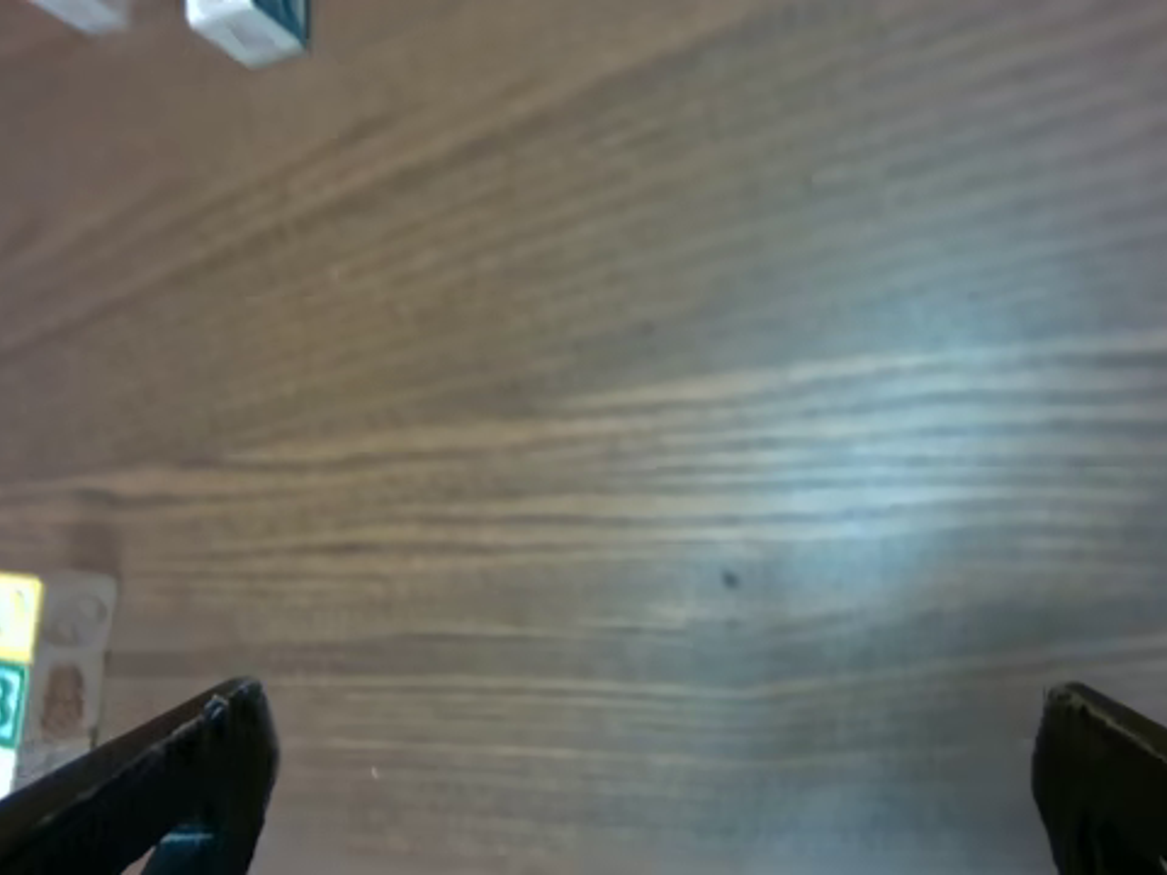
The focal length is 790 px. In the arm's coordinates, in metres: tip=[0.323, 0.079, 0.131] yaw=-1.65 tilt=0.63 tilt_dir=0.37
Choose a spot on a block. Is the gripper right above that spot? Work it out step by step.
Block: at (263, 35)
Where the gripper would land: (797, 618)
Offset right in the image ≈ -0.199 m
Offset up in the image ≈ 0.214 m
Image right, in the arm's axes = (cos(yaw), sin(yaw)) = (cos(-1.65), sin(-1.65)) = (-0.079, -0.997)
Image up, in the arm's axes = (-sin(yaw), cos(yaw)) = (0.997, -0.079)
Move = offset right × image right + offset up × image up = -0.199 × (-0.079, -0.997) + 0.214 × (0.997, -0.079) = (0.229, 0.181) m
Target = tip + move = (0.323, 0.079) + (0.229, 0.181) = (0.552, 0.260) m
Distance to move = √(0.229² + 0.181²) = 0.292 m
Lined up (within 0.02 m)? 0.292 ≥ 0.02, so no
